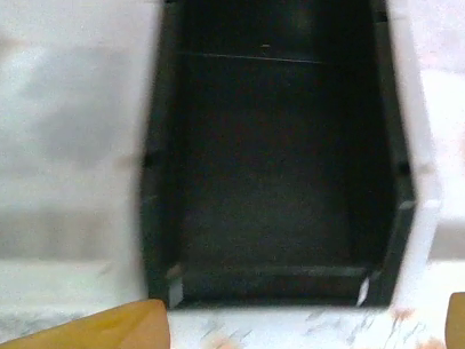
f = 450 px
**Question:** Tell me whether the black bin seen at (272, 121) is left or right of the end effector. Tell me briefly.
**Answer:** From what I can see, left.

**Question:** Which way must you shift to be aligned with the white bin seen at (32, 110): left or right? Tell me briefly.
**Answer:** Left for the white bin seen at (32, 110).

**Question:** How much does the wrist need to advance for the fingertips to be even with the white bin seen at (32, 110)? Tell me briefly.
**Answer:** 184 mm more.

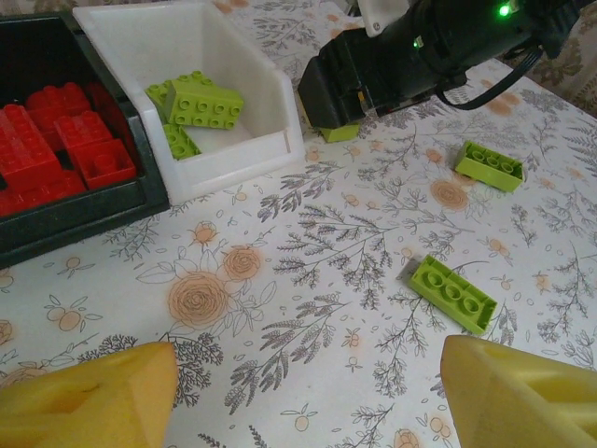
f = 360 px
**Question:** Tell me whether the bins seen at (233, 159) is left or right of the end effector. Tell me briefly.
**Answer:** From what I can see, left.

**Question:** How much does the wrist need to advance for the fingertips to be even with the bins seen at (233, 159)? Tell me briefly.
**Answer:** 202 mm more.

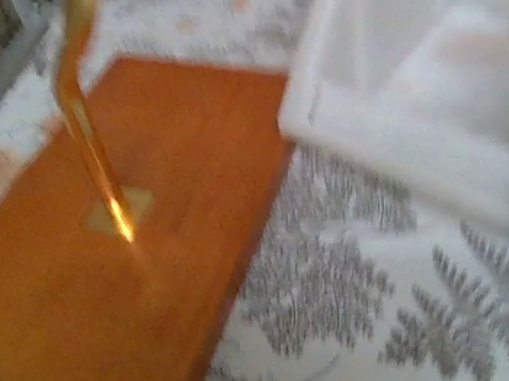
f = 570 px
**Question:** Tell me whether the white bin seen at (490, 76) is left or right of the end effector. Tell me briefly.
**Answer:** From what I can see, right.

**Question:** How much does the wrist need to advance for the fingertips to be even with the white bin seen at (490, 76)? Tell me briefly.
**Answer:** 222 mm more.

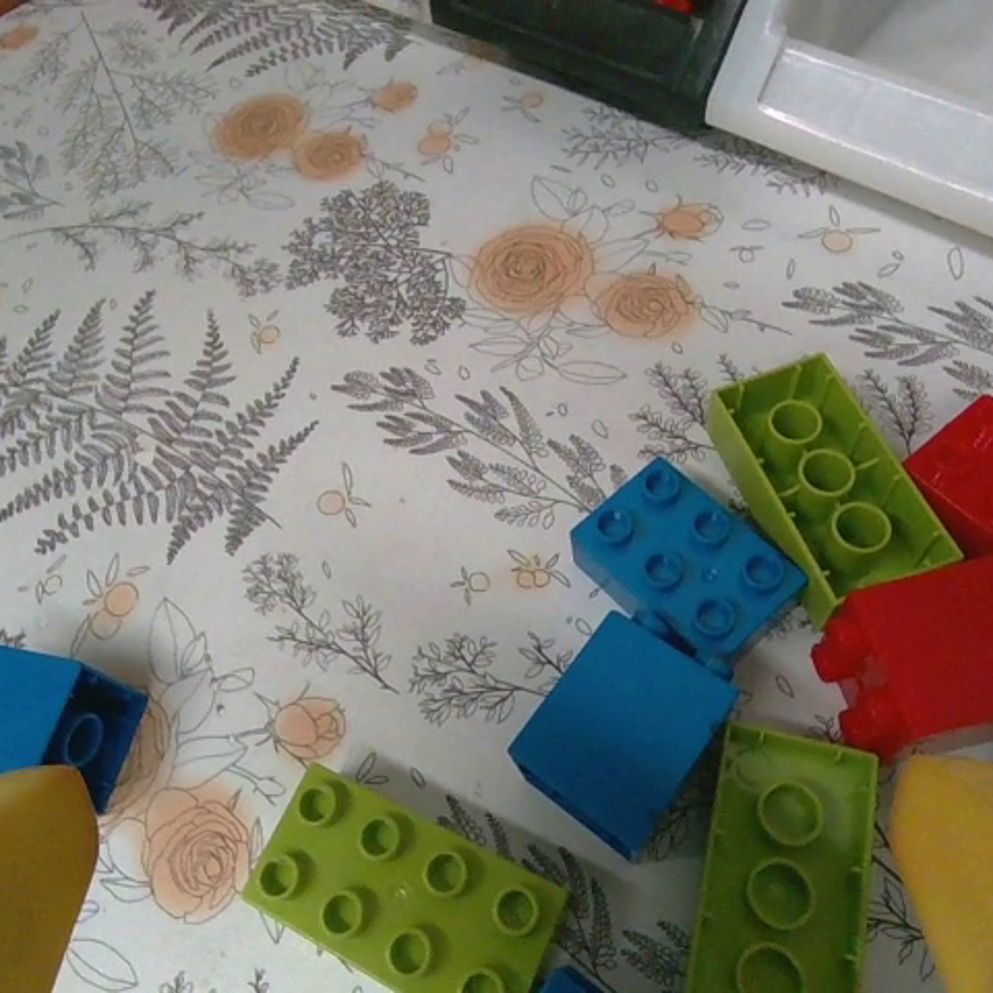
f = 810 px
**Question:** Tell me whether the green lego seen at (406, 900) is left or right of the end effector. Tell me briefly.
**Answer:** From what I can see, left.

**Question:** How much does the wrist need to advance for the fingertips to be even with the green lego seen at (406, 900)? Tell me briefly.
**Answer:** 45 mm more.

